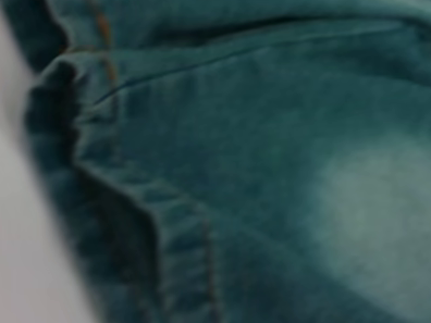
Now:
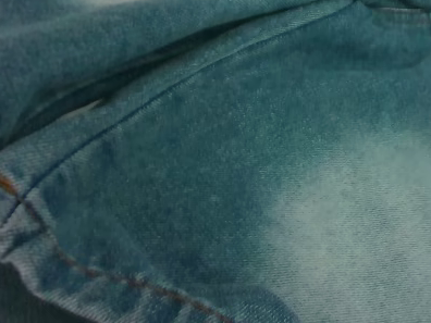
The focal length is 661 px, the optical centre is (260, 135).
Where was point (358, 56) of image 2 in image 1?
[403, 73]
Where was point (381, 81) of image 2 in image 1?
[421, 96]
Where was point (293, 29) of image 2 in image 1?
[353, 36]
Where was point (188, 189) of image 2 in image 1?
[257, 138]
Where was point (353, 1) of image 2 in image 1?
[405, 26]
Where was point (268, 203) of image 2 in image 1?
[320, 166]
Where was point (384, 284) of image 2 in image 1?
[414, 254]
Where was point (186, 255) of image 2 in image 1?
[252, 186]
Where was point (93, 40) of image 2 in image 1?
out of view
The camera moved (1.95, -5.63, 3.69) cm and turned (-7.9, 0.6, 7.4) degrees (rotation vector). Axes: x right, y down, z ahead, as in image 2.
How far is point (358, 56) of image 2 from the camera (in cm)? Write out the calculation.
Same point in image 1: (403, 73)
Lens distortion: small
Corrected for the turn = (403, 73) rotated by (7.9, -0.6, -7.4) degrees = (384, -38)
Disparity in y = -38 - 56 = -94 px
Pixels from centre = -38 - 135 = -173 px
Depth = (focal length * move down - pixels from centre * move ahead) / disparity = (661 * (-5.63) - (-173) * 3.69) / (-94) = (-3721.43 - (-638.37)) / (-94) = -3083.06 / (-94) = 32.8 cm
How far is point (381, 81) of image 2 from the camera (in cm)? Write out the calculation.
Same point in image 1: (421, 96)
Lens distortion: small
Corrected for the turn = (421, 96) rotated by (7.9, -0.6, -7.4) degrees = (404, -17)
Disparity in y = -17 - 81 = -98 px
Pixels from centre = -17 - 135 = -152 px
Depth = (focal length * move down - pixels from centre * move ahead) / disparity = (661 * (-5.63) - (-152) * 3.69) / (-98) = (-3721.43 - (-560.88)) / (-98) = -3160.55 / (-98) = 32.3 cm
